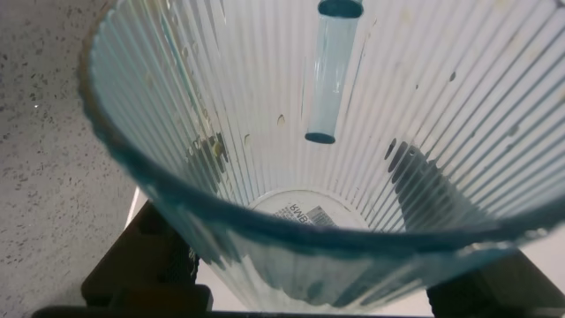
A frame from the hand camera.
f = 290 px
[request] Can you tell me whether the surface at 13,64 or the surface at 44,251 is closer to the camera?
[reply] the surface at 13,64
[request] Estimate the distance between the camera and the surface at 26,47. Answer in cm.
[reply] 16 centimeters
[request] which one closer to camera, the surface at 26,58 or the surface at 52,168?
[reply] the surface at 26,58
[request] distance camera the surface at 28,220
Answer in cm.
[reply] 21 centimeters
[request] What's the distance to the surface at 79,269 from the camera position (cm)?
[reply] 31 centimeters
[request] distance between the surface at 44,251 and the surface at 28,220 (cm)?
[reply] 5 centimeters
[request] How far is it from the surface at 79,269 over to the surface at 26,58 (cm)?
[reply] 24 centimeters
